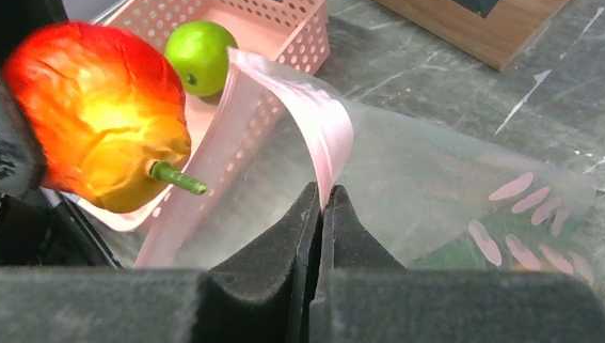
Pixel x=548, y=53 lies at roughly 0.460 meters from the camera.
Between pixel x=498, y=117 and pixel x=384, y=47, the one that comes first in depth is pixel x=498, y=117.
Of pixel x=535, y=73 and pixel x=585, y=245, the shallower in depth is pixel x=585, y=245.
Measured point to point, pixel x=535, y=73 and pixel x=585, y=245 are 0.184 meters apart.
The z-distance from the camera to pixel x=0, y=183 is 0.142 meters.
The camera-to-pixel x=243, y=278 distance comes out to 0.077 meters.
